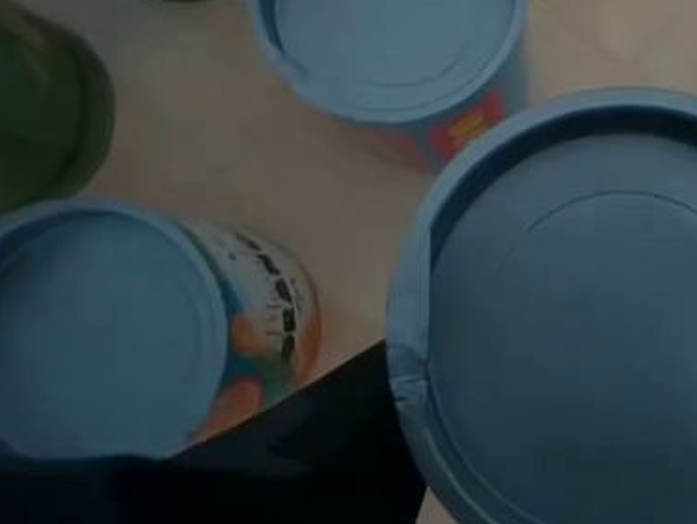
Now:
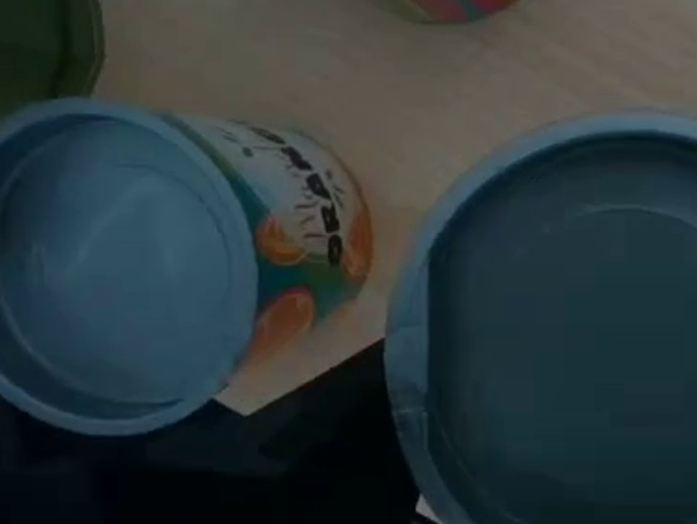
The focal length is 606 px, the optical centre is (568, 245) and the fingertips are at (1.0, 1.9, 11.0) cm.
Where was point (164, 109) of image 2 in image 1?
[166, 212]
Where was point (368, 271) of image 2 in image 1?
[310, 369]
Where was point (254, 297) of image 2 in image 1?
[219, 375]
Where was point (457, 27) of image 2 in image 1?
[427, 174]
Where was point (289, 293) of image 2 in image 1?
[244, 382]
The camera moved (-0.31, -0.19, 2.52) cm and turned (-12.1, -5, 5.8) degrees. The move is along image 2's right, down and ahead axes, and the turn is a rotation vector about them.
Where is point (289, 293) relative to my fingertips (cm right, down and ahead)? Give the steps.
In image 1: (244, 382)
Lens distortion: small
Corrected for the turn = (244, 382) rotated by (12.1, 5, -5.8) degrees = (325, 276)
Disparity in x = 325 − 289 = 36 px
Pixels from centre = 325 − 568 = -243 px
Depth = (focal length × move right − pixels from centre × move ahead) ÷ disparity = (606 × (-0.31) − (-243) × 2.52) ÷ 36 = (-187.86 − (-612.36)) ÷ 36 = 424.5 ÷ 36 = 11.8 cm
Right of the camera = (x − centre x) × depth ÷ focal length = (289 − 568) × 11.8 ÷ 606 = -5.4 cm
Down from the camera = (y − centre y) × depth ÷ focal length = (293 − 245) × 11.8 ÷ 606 = 0.9 cm
From the fingertips = (right, down, depth) − fingertips = (-5.4, 0.9, 11.8) − (1.0, 1.9, 11.0) = (-6.4, -1.0, 0.8) cm
Would the fingertips close on that exact spot? no
